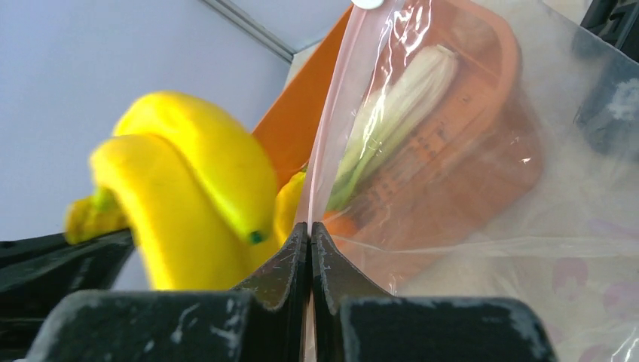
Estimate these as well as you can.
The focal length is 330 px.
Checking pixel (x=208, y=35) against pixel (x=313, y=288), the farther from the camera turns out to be pixel (x=208, y=35).
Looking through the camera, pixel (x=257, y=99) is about 86.9 centimeters away.
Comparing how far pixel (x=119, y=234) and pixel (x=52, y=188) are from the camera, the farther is pixel (x=52, y=188).
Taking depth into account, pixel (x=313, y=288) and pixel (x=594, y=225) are 31.9 centimeters apart.
